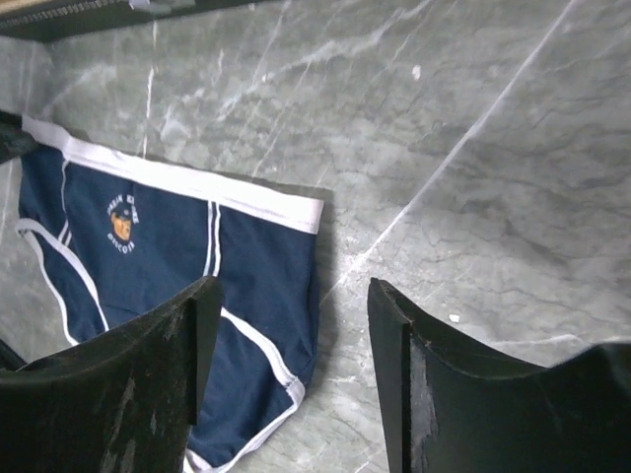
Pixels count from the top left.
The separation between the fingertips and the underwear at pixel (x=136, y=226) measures 0.171m.
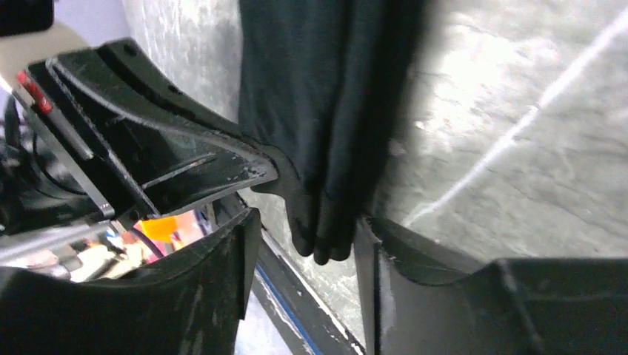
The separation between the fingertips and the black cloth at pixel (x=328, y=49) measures 0.074m.
